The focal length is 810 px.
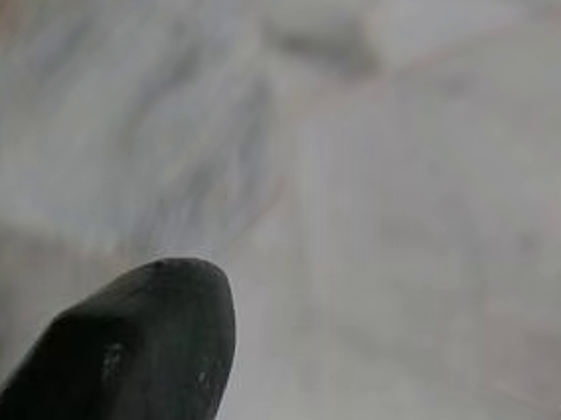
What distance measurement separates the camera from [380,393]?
2.222ft

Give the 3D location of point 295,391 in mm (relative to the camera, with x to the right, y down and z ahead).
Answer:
(13, 158, 701)

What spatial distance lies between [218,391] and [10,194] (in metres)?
0.798

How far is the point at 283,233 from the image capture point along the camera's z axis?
729 millimetres

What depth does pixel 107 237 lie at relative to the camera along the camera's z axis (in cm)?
79.8

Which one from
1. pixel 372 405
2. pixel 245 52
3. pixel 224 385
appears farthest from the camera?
pixel 245 52

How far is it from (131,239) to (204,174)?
93mm

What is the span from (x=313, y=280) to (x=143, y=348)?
0.641 meters

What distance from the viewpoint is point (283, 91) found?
0.761m

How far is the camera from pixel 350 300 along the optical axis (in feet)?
2.292

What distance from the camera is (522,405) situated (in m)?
0.639

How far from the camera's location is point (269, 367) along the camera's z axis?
2.334 feet

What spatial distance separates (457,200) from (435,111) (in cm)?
8.4

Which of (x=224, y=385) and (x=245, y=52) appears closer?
(x=224, y=385)

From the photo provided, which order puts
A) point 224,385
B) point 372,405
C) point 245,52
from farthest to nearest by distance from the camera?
1. point 245,52
2. point 372,405
3. point 224,385

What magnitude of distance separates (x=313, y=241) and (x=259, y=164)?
9.0cm

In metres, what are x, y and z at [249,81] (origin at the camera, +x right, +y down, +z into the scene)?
(-0.027, -0.121, 0.777)

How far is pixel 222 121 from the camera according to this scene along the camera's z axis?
0.776 meters

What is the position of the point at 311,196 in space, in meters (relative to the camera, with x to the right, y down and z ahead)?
(0.028, -0.012, 0.727)

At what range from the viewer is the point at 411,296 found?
2.238ft

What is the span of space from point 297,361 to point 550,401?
22.0cm

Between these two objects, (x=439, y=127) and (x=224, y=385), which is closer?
(x=224, y=385)
